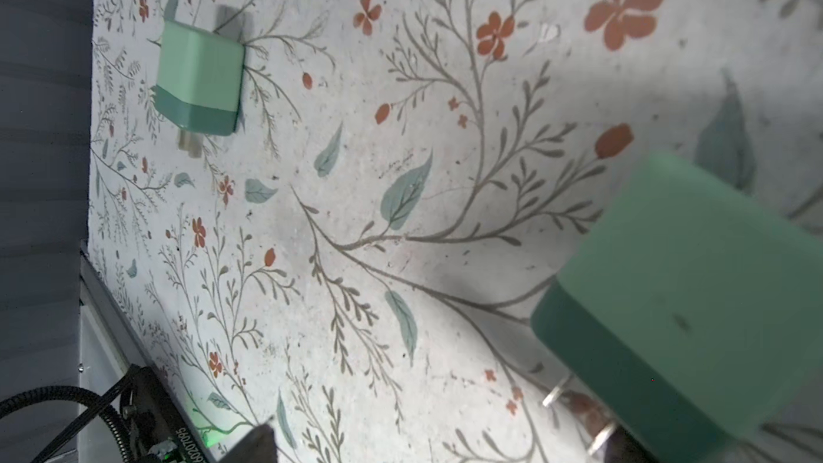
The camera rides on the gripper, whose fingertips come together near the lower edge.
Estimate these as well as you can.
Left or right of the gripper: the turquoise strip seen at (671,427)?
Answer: right
